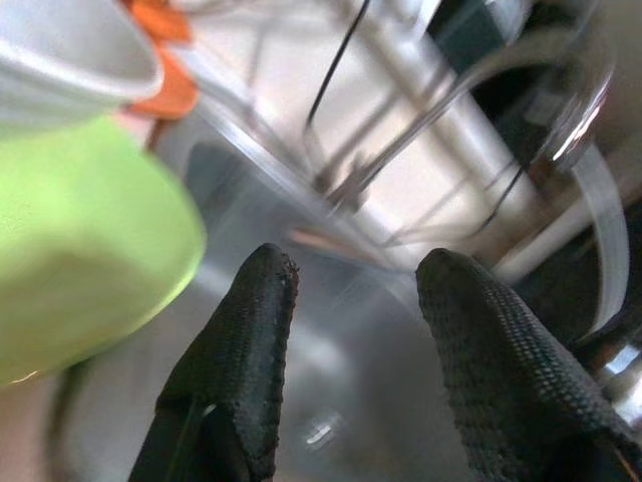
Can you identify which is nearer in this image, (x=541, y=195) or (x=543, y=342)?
(x=543, y=342)

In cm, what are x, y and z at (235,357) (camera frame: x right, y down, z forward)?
(-1.4, 1.8, 6.3)

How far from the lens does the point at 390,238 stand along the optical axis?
2.226 feet

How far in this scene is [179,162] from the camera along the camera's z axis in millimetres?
287

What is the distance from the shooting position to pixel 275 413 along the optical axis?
66mm

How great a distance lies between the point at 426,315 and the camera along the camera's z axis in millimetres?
100

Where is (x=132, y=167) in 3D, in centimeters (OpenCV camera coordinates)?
(-10.2, -3.9, 21.5)

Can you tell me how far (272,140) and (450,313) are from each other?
17.59 inches

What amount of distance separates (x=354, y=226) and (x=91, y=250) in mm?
419

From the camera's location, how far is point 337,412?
0.571m

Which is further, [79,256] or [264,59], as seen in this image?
[264,59]

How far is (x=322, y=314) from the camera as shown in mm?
624

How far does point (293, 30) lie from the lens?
19.27 inches

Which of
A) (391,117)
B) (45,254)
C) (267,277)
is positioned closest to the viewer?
(267,277)

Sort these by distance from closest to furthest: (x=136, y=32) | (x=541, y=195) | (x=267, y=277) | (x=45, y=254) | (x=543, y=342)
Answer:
(x=543, y=342) → (x=267, y=277) → (x=45, y=254) → (x=136, y=32) → (x=541, y=195)

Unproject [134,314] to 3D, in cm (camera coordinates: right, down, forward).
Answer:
(-6.3, 2.5, 13.5)

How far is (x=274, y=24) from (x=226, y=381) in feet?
1.667

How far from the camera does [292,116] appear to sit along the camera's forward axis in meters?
0.549

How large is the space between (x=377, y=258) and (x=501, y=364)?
20.92 inches

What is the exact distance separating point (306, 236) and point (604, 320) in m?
0.418

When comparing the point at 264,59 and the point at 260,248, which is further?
the point at 264,59

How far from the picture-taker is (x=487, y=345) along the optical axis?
68mm

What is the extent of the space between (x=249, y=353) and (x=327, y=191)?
49.9 cm
